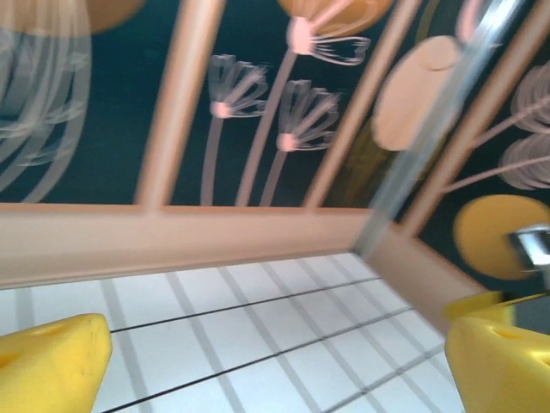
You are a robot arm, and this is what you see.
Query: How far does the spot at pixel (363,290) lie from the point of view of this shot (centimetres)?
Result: 75 cm.
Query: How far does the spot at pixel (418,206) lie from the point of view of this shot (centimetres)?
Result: 84 cm.
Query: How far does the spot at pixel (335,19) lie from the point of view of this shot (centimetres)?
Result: 51 cm.
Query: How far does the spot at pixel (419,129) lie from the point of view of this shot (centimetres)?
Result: 81 cm.
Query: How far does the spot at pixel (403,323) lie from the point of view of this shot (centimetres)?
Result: 70 cm.
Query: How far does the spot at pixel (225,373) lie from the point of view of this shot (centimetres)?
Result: 44 cm.
